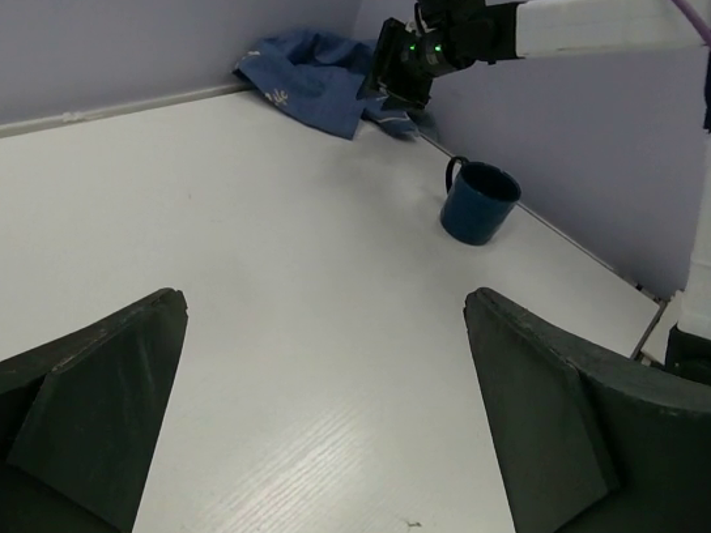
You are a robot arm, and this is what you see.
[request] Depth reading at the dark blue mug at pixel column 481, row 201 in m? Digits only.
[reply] 0.672
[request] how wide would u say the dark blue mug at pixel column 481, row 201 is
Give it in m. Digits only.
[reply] 0.083
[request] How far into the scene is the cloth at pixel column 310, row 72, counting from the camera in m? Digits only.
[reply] 0.888
